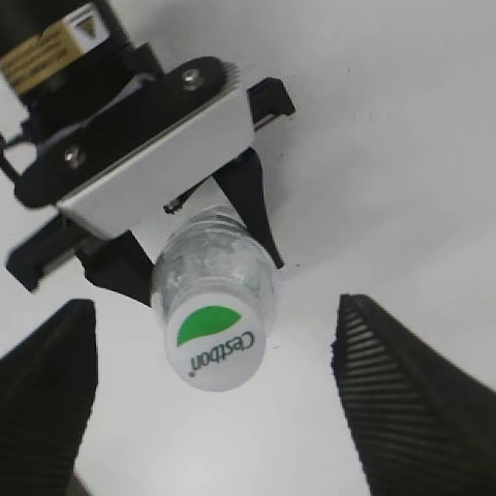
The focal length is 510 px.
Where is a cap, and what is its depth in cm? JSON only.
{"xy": [216, 333], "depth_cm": 14.9}
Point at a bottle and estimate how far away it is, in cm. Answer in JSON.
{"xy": [214, 289], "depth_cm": 15.4}
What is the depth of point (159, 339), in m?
0.335
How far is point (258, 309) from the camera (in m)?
0.158
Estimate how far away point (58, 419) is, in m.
0.093
